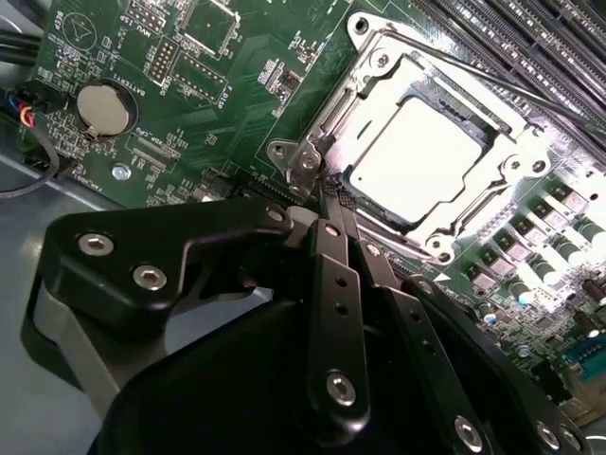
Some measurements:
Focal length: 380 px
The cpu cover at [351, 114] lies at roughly 14.2cm from the camera.
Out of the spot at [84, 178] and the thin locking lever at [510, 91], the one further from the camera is the spot at [84, 178].
